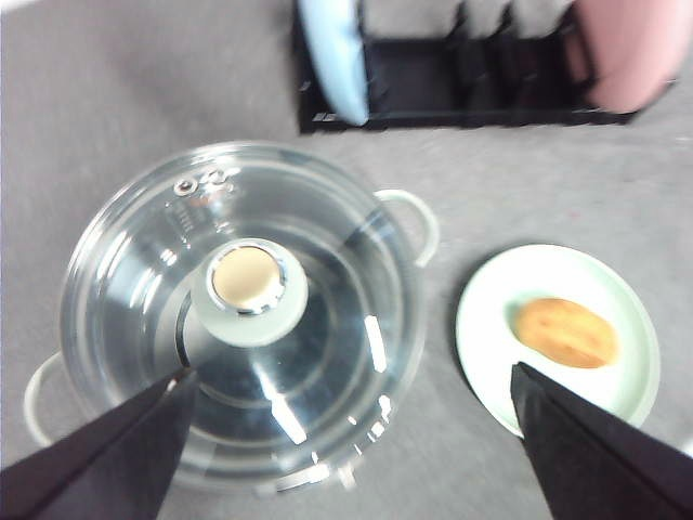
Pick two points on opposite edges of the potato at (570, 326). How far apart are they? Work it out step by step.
Physical size ~ 5.8 cm
Opposite edges: (554, 359), (581, 305)
Size in pixels = sqrt((581 - 554)**2 + (359 - 305)**2) = 60 px
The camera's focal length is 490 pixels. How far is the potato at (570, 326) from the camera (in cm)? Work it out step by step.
Distance from the camera = focal length * physical size / size in pixels = 490 * 5.8 / 60 = 47.4 cm
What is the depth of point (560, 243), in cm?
54.9
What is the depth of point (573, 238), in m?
0.552
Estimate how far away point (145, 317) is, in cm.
40.6
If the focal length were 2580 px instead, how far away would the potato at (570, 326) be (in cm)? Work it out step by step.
Distance from the camera = focal length * physical size / size in pixels = 2580 * 5.8 / 60 = 249.4 cm
